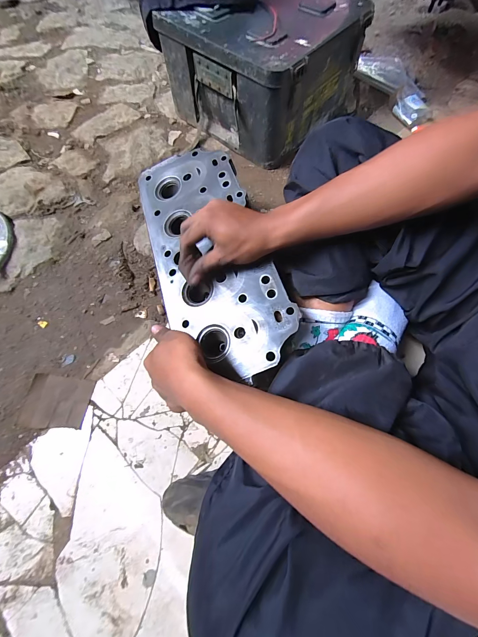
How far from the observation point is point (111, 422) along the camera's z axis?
0.466 metres

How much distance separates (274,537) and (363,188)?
33.5cm

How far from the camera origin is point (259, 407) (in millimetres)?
255

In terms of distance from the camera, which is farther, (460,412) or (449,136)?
(460,412)

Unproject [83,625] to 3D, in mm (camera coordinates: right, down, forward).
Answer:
(-180, 354, 383)

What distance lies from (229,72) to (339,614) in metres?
0.786

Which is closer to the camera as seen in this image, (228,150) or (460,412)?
(460,412)

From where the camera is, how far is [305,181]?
0.378 m

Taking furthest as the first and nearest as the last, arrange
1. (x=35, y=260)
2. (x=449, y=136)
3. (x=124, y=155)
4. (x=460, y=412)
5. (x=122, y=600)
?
(x=124, y=155) → (x=35, y=260) → (x=122, y=600) → (x=460, y=412) → (x=449, y=136)

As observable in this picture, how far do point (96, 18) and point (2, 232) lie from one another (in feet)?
3.416

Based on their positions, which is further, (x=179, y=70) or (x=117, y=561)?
(x=179, y=70)

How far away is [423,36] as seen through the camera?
926 millimetres

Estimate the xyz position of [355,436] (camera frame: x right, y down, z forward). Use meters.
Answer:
(0.090, 0.089, 0.223)

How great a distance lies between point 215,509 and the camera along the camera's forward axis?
27.1 centimetres

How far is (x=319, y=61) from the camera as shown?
1.739ft

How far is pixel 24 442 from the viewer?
18.16 inches

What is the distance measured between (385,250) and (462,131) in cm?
15.1

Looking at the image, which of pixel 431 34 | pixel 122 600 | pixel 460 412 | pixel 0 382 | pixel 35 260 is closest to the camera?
pixel 460 412

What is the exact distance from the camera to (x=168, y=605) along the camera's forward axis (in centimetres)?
38.6

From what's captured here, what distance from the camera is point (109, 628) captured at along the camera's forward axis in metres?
0.382

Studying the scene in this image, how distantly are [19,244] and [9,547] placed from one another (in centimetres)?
49.3

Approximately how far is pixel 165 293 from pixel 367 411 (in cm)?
31.0

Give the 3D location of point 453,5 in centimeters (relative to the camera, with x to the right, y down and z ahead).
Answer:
(94.8, -138.5, 105.0)
